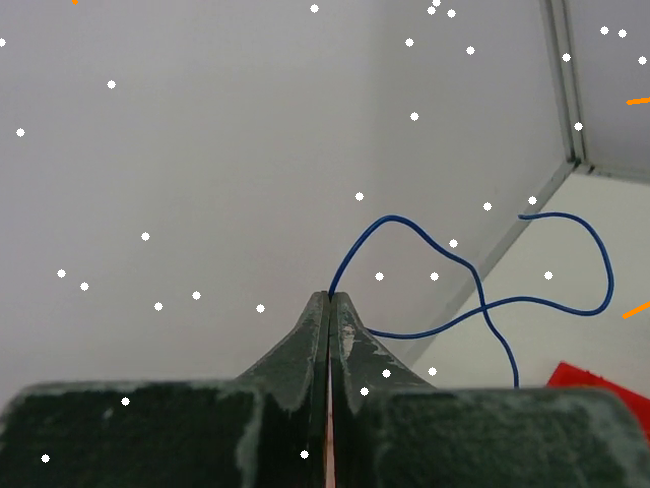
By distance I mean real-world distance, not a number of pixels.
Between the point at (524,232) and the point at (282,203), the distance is 0.47 meters.
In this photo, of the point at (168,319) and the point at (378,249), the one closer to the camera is the point at (168,319).
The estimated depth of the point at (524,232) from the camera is 0.75 meters.
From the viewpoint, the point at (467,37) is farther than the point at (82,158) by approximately 0.22 meters.
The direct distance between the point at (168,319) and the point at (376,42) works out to 0.39 meters.
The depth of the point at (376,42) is 0.51 meters.
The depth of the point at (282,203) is 0.50 meters.
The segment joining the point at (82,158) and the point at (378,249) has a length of 0.37 meters.
